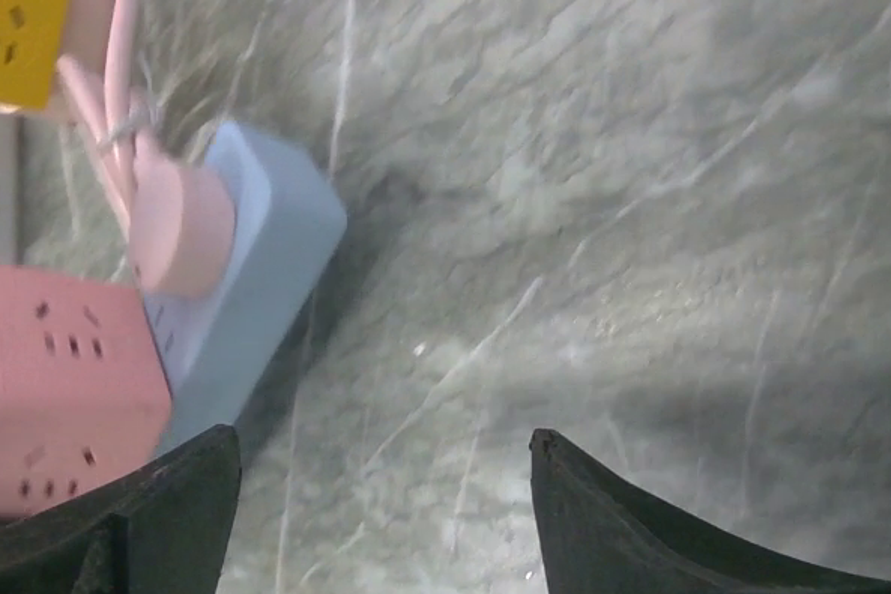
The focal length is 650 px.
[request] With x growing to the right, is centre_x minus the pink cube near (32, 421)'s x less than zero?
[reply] No.
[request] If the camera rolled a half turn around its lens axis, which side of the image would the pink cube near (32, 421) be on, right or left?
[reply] Right.
